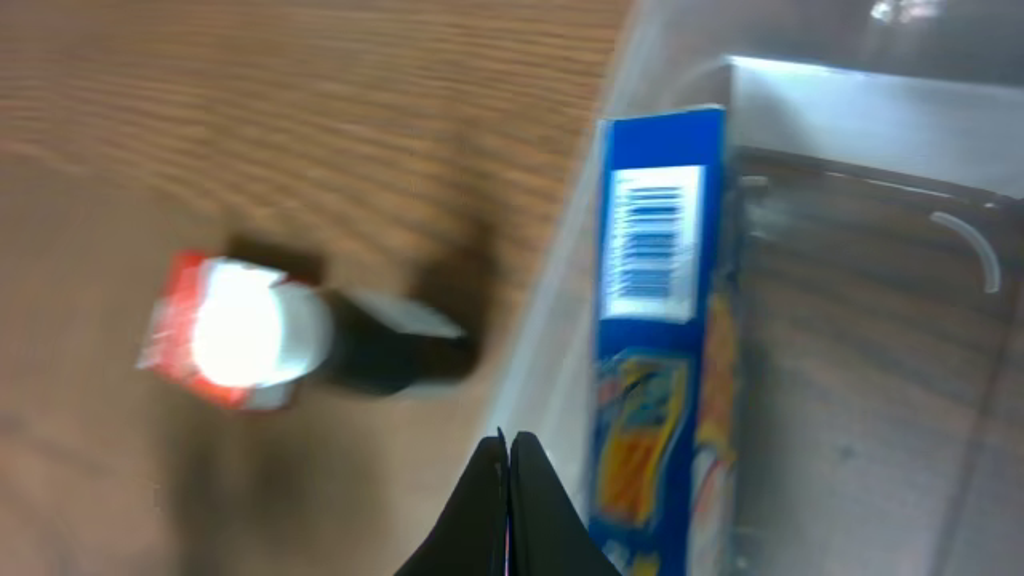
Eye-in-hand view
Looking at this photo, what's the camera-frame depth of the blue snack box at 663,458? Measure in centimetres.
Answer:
13.4 centimeters
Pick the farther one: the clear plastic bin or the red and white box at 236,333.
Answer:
The clear plastic bin
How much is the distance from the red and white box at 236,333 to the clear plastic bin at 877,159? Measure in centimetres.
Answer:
22.7 centimeters
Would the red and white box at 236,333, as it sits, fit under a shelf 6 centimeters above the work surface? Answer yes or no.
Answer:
No
